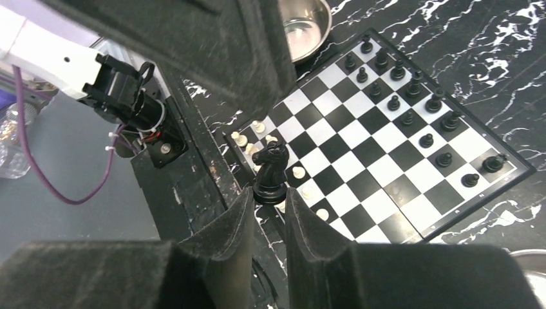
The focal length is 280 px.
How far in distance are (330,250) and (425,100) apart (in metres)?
0.356

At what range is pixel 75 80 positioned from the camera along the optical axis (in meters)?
0.360

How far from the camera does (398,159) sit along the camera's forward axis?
1.143 feet

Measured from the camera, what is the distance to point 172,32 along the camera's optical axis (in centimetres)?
8.9

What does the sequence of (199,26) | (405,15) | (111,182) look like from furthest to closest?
(111,182) > (405,15) > (199,26)

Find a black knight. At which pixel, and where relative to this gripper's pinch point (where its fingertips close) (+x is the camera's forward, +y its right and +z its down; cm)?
(271, 168), offset (-1.2, 0.1, -1.5)

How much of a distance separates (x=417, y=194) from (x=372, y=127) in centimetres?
10.1

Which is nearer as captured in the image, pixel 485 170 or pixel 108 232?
pixel 485 170

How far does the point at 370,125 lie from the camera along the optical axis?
0.373 meters

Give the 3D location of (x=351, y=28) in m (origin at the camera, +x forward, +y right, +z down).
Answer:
(0.448, 0.126, -0.209)

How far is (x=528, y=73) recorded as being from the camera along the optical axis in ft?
1.133

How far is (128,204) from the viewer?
48.5 centimetres

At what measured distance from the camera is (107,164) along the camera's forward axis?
0.527m

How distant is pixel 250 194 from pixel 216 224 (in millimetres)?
38

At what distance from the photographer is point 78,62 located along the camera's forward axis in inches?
14.22

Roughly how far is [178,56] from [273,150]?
0.223 feet

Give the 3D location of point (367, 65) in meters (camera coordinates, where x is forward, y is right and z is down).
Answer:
(0.401, 0.137, -0.132)

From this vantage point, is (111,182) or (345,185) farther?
(111,182)
